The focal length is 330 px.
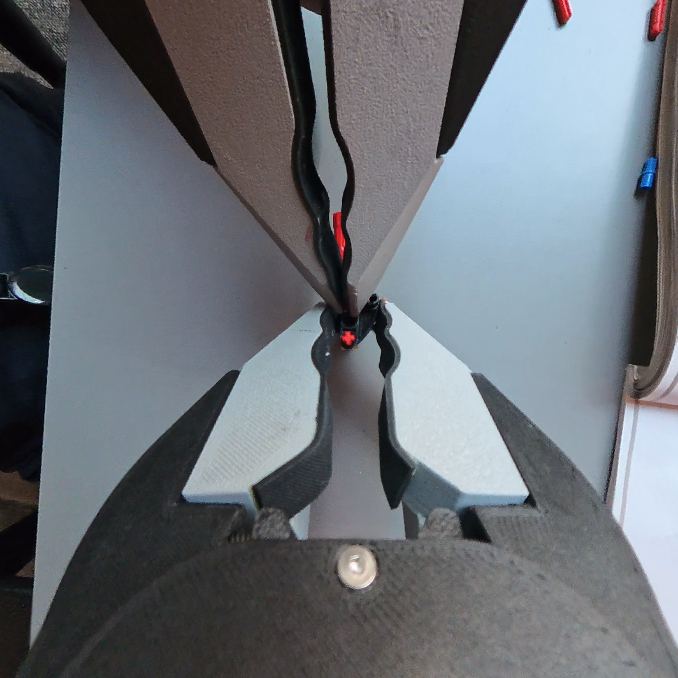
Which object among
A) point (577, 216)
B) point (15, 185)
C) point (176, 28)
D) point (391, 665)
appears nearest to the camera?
point (391, 665)

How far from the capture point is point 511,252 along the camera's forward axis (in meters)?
0.173

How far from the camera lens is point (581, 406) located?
0.174 metres

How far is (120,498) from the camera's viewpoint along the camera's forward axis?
6.5cm

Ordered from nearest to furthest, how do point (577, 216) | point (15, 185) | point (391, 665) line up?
point (391, 665) → point (577, 216) → point (15, 185)

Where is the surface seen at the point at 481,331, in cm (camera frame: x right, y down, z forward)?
(7.9, -0.4, 17.8)

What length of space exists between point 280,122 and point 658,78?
209 mm

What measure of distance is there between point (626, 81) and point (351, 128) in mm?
186

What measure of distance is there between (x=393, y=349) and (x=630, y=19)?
0.704ft

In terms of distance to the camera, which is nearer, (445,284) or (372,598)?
(372,598)

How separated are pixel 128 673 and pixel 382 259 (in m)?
0.099

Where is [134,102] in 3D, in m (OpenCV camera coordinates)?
(-0.114, -0.133, 0.193)

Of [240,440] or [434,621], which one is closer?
[434,621]

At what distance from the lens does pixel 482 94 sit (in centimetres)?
17.0

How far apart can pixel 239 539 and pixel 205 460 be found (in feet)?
0.058

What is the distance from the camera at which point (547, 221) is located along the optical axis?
0.557ft

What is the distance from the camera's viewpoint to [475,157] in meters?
0.172

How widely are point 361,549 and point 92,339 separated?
0.218m

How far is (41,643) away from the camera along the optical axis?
4.7 centimetres

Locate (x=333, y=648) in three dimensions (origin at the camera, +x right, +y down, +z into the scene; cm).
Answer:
(-0.1, 3.9, 4.2)

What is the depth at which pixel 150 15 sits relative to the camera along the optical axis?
6.6cm

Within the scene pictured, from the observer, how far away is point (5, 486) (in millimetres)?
1013

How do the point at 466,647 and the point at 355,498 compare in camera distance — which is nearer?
the point at 466,647
